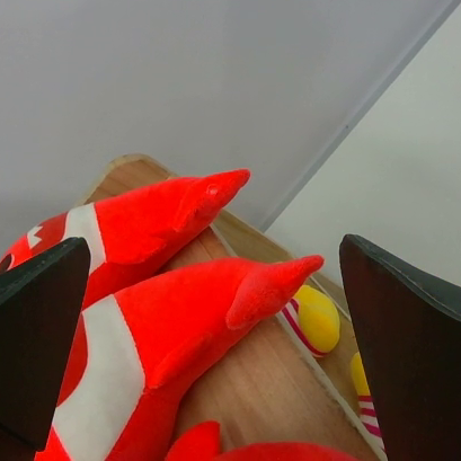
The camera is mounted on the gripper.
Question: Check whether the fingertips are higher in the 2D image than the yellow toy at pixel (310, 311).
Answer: Yes.

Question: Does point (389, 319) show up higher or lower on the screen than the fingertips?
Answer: Lower.

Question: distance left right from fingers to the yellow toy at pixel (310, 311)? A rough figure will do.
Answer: 98 mm to the right.

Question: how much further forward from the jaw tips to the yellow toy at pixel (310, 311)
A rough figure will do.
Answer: 109 mm.

